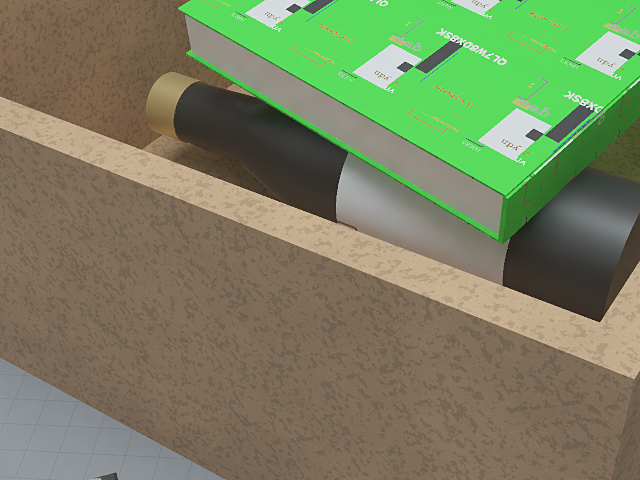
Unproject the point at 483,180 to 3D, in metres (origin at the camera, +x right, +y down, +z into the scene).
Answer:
(0.056, -0.020, 0.351)

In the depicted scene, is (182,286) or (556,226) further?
(556,226)

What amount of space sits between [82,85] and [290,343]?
22.3 centimetres

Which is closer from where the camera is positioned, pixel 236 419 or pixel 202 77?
pixel 236 419

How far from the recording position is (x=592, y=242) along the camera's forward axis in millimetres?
367

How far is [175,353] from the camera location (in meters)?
0.330

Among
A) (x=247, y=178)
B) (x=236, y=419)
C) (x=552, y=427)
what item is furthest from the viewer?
(x=247, y=178)

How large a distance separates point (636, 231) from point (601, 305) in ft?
0.098

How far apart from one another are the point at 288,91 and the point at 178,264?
5.09 inches

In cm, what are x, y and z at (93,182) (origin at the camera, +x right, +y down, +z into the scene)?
(-6.7, -1.7, 30.3)

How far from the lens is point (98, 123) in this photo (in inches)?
18.99

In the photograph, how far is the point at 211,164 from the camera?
50.4cm

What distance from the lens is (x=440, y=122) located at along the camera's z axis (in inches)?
14.65

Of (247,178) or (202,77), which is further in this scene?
(202,77)

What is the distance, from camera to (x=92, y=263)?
0.328m

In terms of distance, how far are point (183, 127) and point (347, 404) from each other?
0.715ft

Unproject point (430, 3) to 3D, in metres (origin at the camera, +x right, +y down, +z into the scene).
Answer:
(0.045, -0.097, 0.421)

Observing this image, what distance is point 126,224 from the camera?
30.5 centimetres

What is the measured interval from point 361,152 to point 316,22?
0.061 m

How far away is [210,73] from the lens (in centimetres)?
54.4

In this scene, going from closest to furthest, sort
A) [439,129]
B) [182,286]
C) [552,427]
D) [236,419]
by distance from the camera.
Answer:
[552,427], [182,286], [236,419], [439,129]

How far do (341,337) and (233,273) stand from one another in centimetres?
3.6

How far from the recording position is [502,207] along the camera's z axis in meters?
0.351
